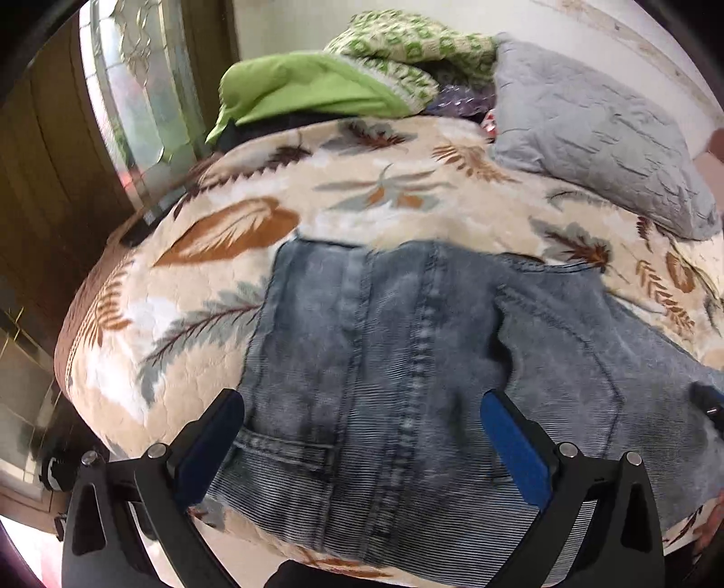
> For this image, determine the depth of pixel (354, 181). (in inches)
Around 13.0 inches.
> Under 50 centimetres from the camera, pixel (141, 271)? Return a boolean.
true
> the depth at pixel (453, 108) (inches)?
About 19.1 inches from the camera.
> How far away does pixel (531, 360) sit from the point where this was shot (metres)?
Somewhere near 0.146 metres.
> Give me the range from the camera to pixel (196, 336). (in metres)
Pixel (196, 336) sits about 0.187 metres away.
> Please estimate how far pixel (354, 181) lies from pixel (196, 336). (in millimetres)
~263 millimetres
